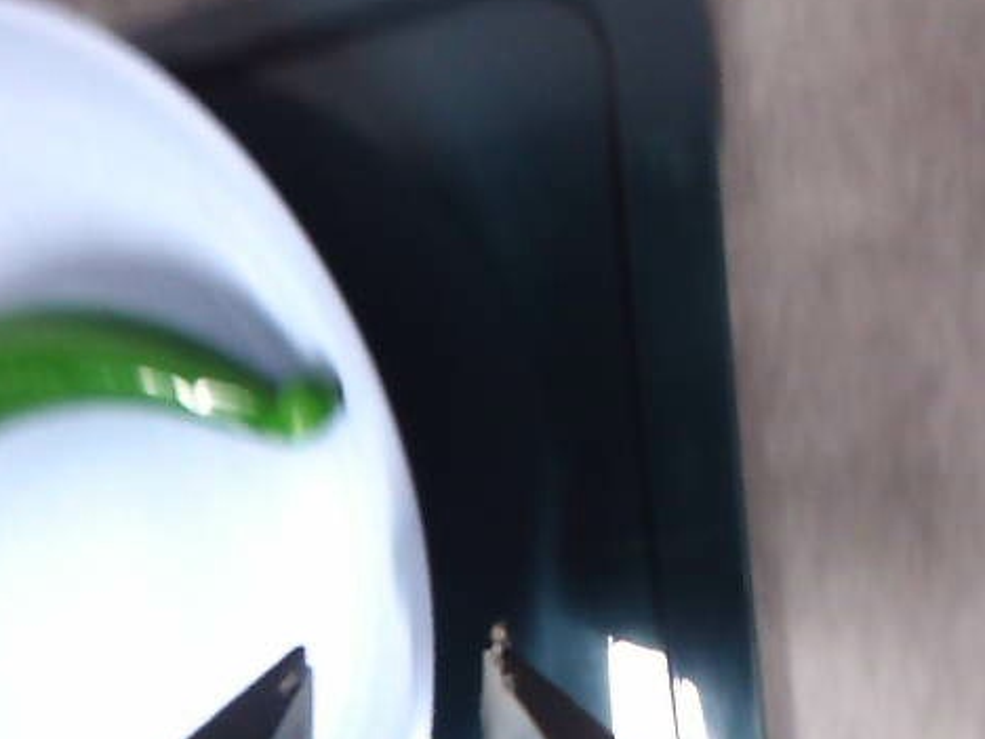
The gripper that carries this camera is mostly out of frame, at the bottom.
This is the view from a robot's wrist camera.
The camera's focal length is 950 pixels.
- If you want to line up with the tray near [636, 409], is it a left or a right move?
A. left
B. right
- B
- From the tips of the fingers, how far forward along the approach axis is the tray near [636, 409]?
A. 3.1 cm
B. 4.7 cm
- A
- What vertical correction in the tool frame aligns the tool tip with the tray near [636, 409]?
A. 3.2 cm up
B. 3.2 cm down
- A
